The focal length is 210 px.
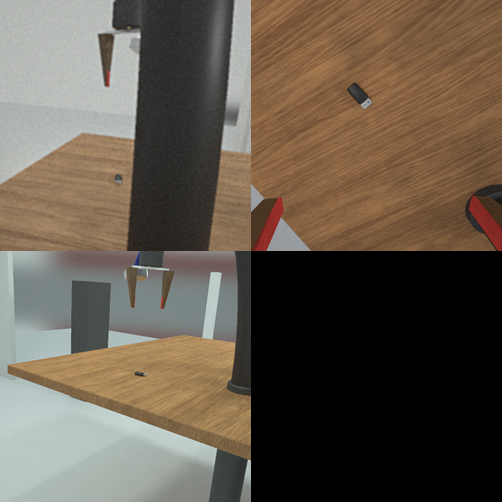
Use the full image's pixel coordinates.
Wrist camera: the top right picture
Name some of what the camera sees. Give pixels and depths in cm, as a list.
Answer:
- plug [359, 95]: 27.5 cm

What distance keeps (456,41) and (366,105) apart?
0.139m

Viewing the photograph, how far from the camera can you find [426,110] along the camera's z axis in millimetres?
304

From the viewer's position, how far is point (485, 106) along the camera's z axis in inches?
12.23

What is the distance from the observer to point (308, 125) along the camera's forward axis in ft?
0.960

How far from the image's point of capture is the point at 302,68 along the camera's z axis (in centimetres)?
26.4

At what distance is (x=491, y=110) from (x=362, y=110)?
0.181m

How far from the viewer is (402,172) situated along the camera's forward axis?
1.105 ft

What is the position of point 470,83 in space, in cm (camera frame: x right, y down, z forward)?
(12.5, -5.6, 29.6)

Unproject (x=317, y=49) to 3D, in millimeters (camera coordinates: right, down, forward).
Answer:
(-75, -96, 258)

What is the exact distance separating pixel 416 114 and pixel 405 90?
0.040 meters

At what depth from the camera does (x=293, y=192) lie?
0.330 metres

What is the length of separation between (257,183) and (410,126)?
257 mm

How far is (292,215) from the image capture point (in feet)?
1.139

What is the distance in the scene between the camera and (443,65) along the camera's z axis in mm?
283
